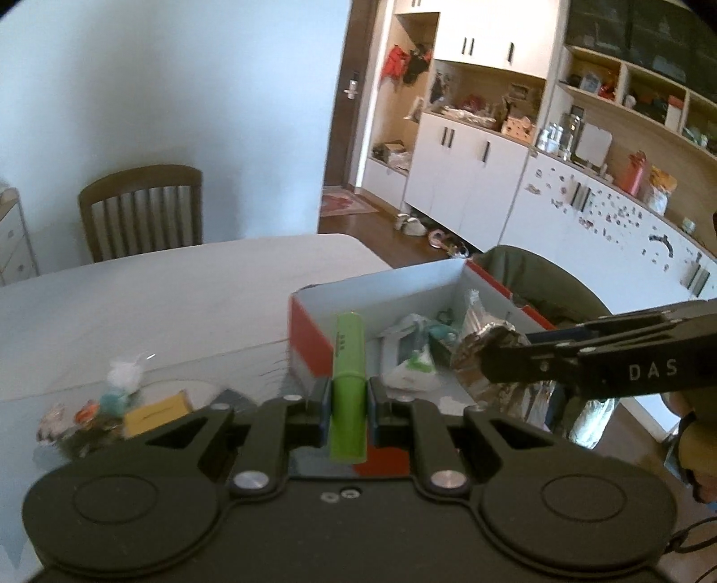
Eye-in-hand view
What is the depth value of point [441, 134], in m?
~1.933 meters.
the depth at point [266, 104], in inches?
~37.5 inches.
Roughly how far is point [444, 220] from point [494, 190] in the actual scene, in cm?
~46.1 centimeters.
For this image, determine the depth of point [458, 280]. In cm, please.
~45.2 centimeters.
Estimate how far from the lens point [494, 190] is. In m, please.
~1.721 meters.
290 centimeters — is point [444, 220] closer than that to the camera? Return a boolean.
True
